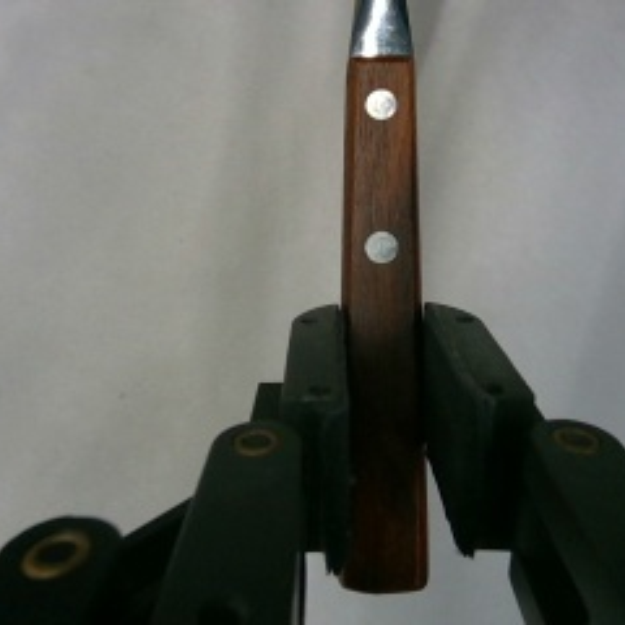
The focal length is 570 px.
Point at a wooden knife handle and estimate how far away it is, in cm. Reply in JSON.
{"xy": [386, 558], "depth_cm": 8.5}
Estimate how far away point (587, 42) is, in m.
0.170
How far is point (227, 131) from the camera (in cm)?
16.0
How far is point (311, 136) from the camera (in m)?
0.162
